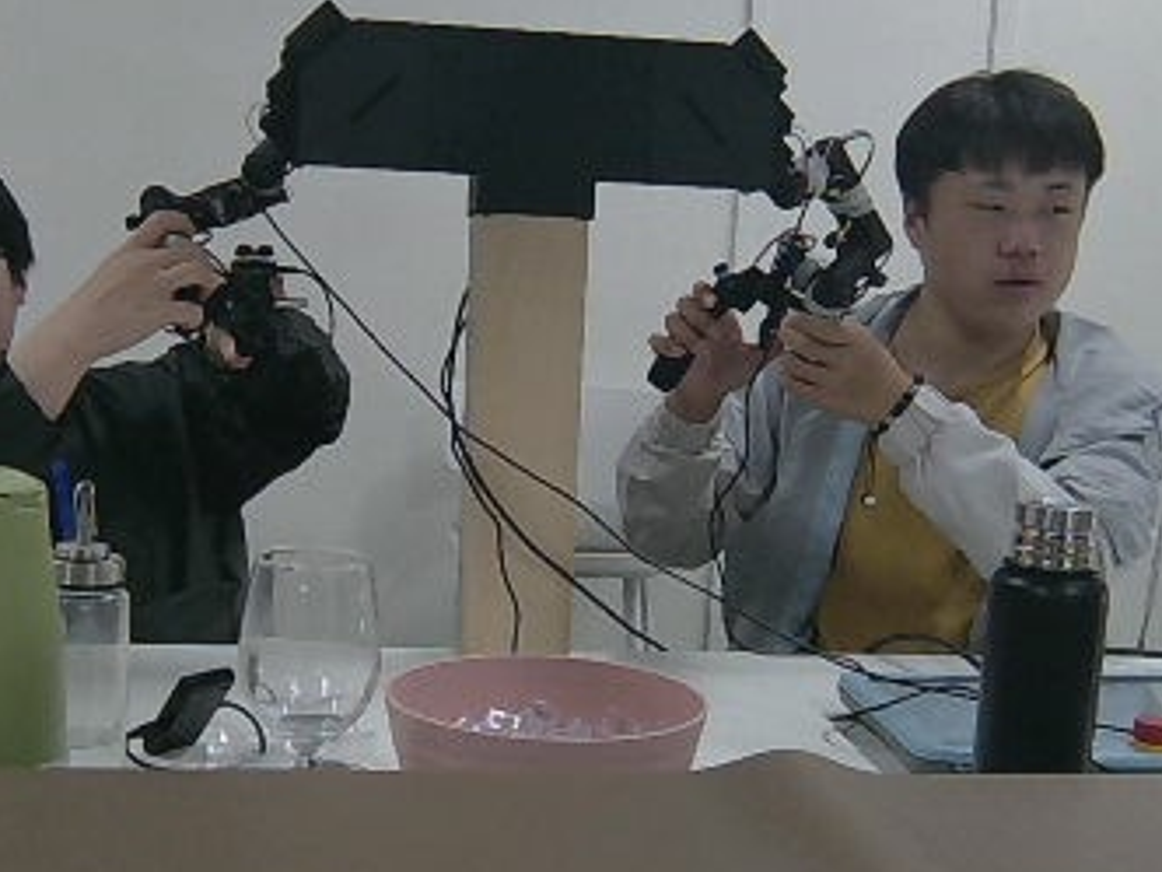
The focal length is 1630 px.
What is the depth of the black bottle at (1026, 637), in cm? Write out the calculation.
Physical size ~ 7.1 cm
Endpoints: (983, 634), (1105, 644)
Apparent size = sqrt((1105 - 983)**2 + (644 - 634)**2) = 122 px
Depth = focal length * physical size / apparent size = 1630 * 7.1 / 122 = 94.9 cm
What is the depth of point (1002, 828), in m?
0.764
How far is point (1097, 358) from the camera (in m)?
1.690
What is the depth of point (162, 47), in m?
2.544
